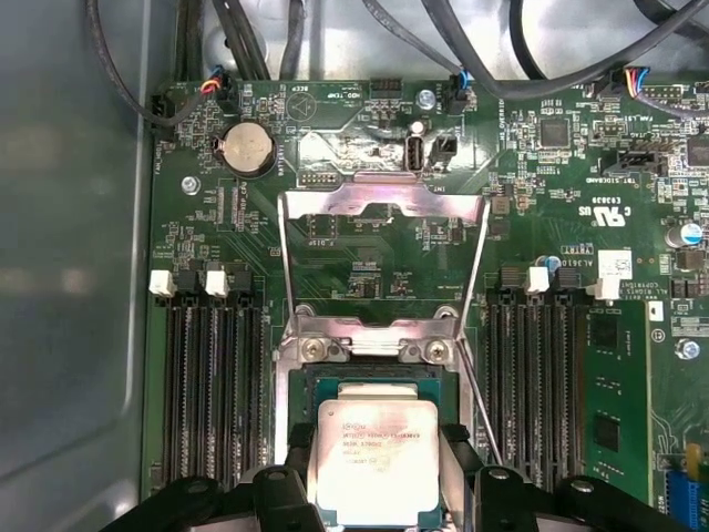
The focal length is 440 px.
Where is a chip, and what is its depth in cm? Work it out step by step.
Pixel: (555, 128)
Edge pixels: (541, 133), (568, 133)
Span in the image = 568 - 541 = 27 px
True span ≈ 1.1 cm
Depth = focal length · true span / span in the image = 440 · 1.1 / 27 = 17.9 cm
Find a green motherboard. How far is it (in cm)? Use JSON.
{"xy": [592, 180], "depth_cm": 17.3}
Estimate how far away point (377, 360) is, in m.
0.167
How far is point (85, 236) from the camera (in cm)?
14.0
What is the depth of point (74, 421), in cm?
13.5
